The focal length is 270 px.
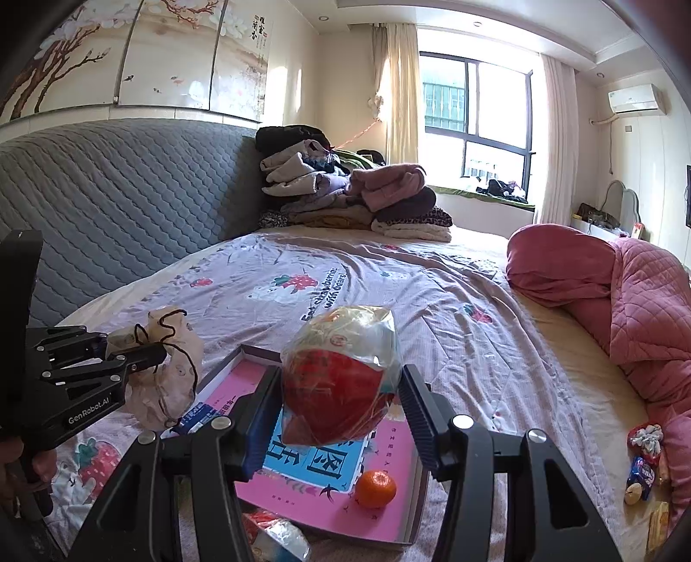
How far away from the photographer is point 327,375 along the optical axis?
95 mm

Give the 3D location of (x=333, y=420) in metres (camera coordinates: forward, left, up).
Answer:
(0.094, 0.004, -0.045)

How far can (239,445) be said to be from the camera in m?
0.07

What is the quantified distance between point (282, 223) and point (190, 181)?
54.4 cm

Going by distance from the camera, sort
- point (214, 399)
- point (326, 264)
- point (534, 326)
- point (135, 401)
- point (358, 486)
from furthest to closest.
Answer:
point (326, 264)
point (534, 326)
point (214, 399)
point (358, 486)
point (135, 401)

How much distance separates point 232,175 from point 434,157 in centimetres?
267.5

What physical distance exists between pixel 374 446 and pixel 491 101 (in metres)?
3.86

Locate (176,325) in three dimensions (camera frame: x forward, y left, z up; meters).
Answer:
(0.176, 0.129, -0.018)

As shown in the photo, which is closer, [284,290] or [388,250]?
[284,290]

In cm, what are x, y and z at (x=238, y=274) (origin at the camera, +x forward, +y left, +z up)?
(70.1, 29.4, 7.8)

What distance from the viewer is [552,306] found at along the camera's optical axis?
0.59 m

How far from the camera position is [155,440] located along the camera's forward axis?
6.1 centimetres

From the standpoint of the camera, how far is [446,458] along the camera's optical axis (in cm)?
6.5

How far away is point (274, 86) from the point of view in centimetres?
152.0

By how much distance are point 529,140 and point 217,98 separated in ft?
11.41

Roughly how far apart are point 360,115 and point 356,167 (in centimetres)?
115.6

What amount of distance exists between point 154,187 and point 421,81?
254.6 cm

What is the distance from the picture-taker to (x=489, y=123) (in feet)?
7.94

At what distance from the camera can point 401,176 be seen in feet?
3.61

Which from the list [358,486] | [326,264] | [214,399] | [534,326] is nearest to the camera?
[358,486]

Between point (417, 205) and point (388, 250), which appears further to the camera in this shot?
point (417, 205)

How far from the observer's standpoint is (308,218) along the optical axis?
1.30 meters

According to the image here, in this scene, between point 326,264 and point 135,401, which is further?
point 326,264
